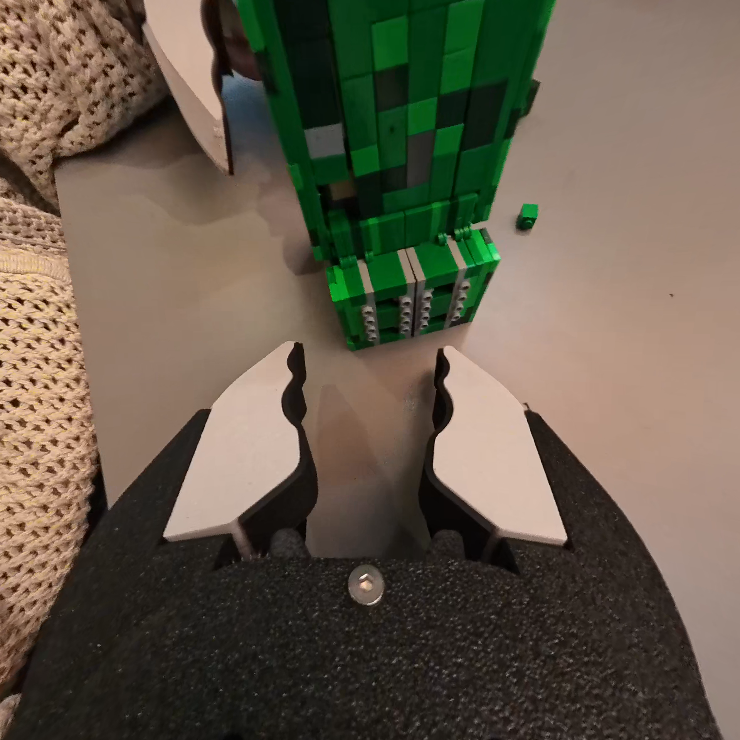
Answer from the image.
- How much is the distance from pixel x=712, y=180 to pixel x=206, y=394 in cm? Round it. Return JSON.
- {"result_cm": 31}
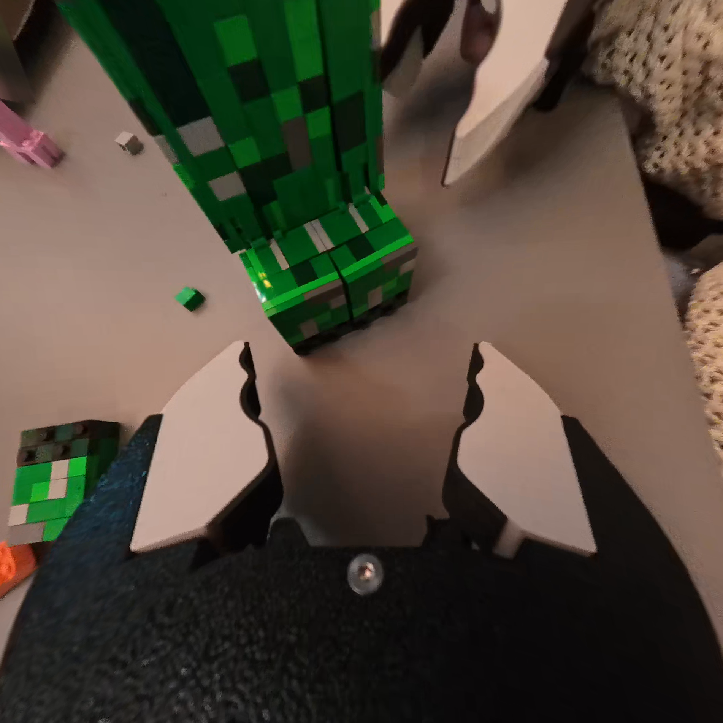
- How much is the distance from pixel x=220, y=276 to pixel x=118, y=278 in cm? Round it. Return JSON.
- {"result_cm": 6}
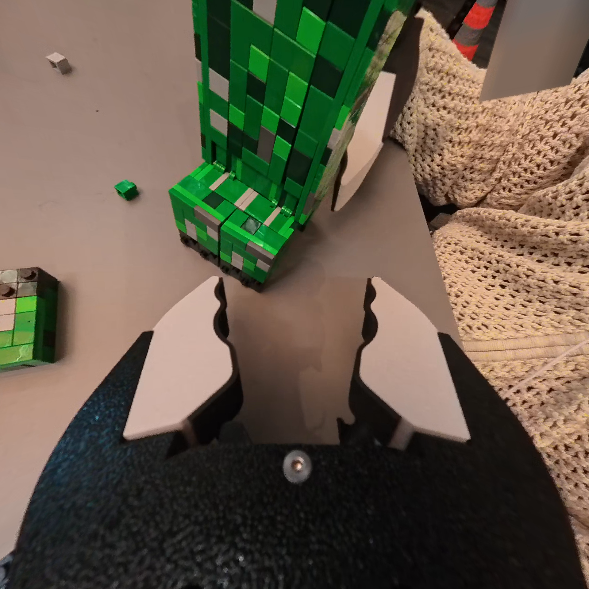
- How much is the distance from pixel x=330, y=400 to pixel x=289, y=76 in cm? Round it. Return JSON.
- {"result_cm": 17}
